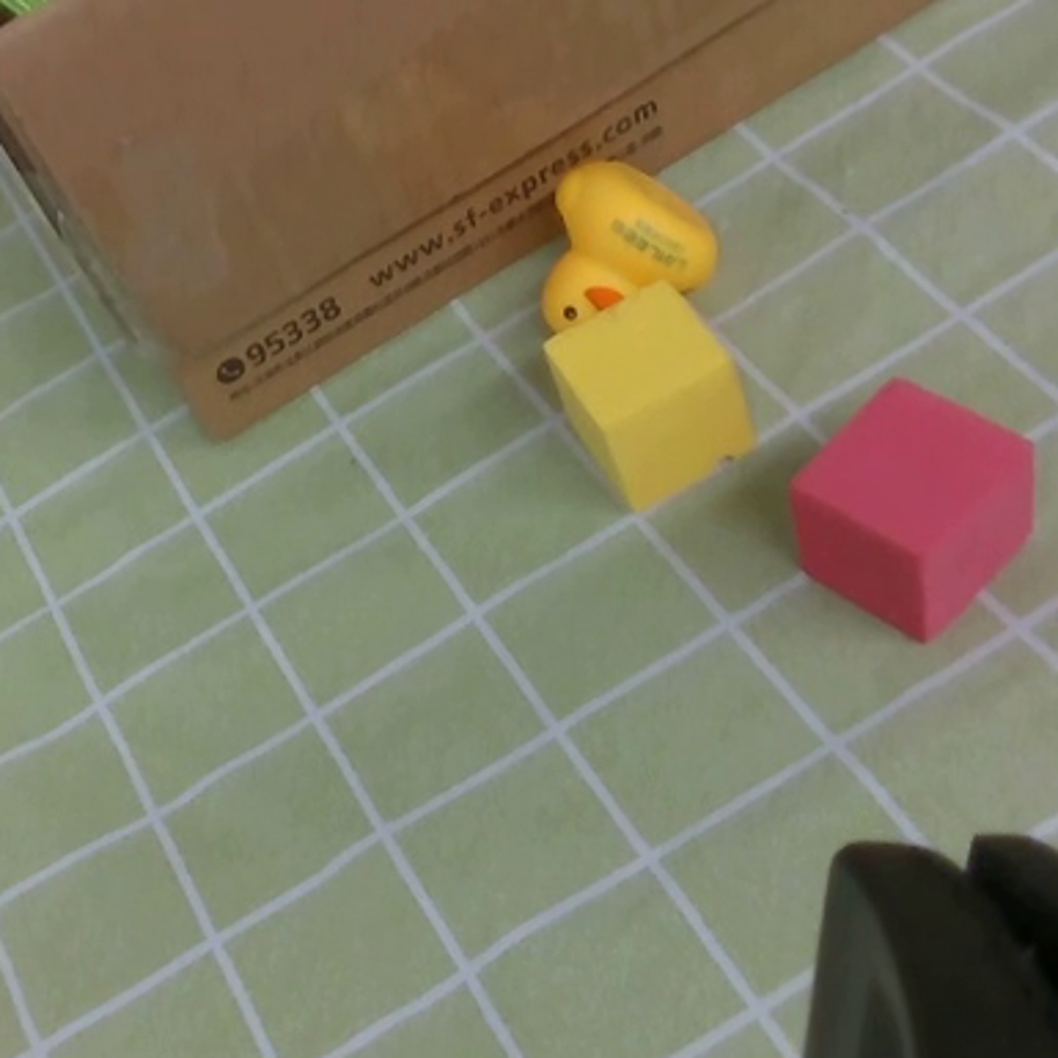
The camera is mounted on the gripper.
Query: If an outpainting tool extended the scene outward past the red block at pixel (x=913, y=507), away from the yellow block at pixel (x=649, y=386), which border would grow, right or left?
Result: right
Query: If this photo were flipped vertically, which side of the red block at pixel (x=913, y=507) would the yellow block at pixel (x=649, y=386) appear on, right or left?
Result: left
